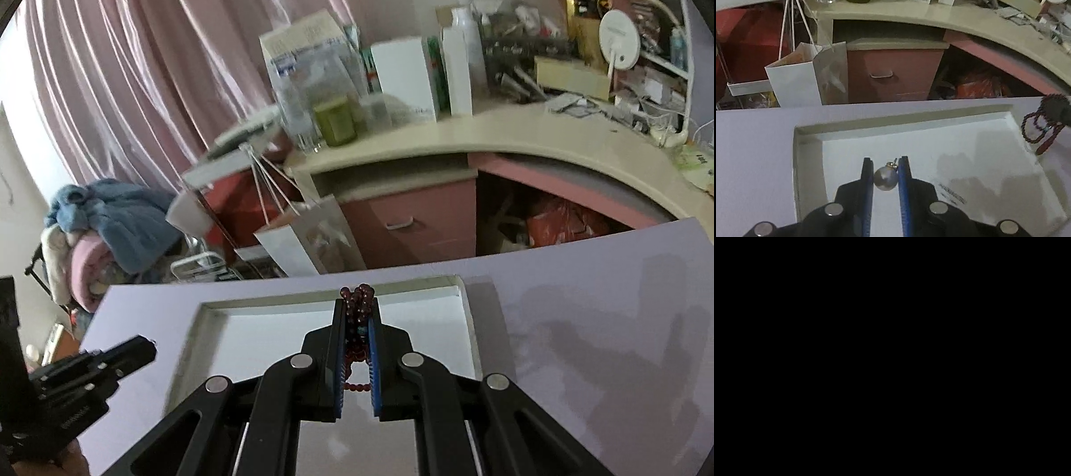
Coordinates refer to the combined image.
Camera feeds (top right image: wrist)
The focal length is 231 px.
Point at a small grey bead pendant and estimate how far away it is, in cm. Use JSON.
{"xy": [884, 178], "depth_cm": 12.0}
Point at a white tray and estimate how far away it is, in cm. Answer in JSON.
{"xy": [992, 152], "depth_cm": 27.2}
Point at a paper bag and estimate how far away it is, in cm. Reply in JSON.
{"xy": [808, 77], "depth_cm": 47.4}
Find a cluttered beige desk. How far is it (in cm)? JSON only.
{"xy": [962, 21], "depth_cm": 57.8}
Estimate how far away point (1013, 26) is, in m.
0.65
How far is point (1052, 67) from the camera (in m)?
0.53
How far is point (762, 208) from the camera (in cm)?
18.5
